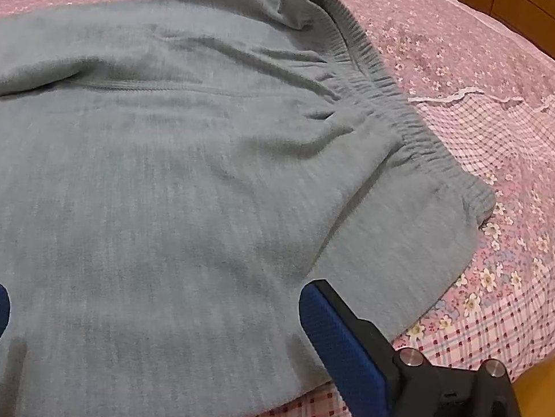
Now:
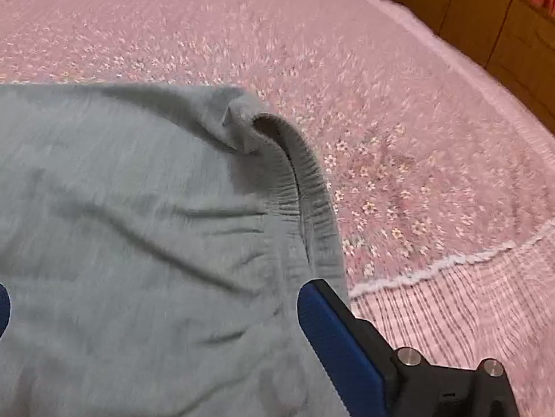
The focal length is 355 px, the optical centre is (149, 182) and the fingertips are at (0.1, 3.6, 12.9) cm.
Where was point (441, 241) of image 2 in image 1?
[461, 79]
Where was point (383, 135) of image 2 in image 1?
[398, 26]
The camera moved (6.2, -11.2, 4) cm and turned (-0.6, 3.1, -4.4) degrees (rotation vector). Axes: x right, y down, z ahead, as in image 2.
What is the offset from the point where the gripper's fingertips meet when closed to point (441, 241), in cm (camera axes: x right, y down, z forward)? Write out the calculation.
In image 1: (461, 79)
Lens distortion: too large to triangulate
Depth ≈ 18.6 cm
Right of the camera ≈ 20.8 cm
Down from the camera ≈ 4.2 cm
From the fingertips = (right, down, depth) - fingertips = (20.8, 4.2, 18.6) - (0.1, 3.6, 12.9) = (20.7, 0.6, 5.7) cm
Between the fingers? no
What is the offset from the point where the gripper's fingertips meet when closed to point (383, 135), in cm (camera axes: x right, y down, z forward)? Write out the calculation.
In image 1: (398, 26)
Lens distortion: too large to triangulate
Depth ≈ 27.1 cm
Right of the camera ≈ 21.4 cm
Down from the camera ≈ -4.3 cm
From the fingertips = (right, down, depth) - fingertips = (21.4, -4.3, 27.1) - (0.1, 3.6, 12.9) = (21.3, -7.9, 14.2) cm
Between the fingers? no
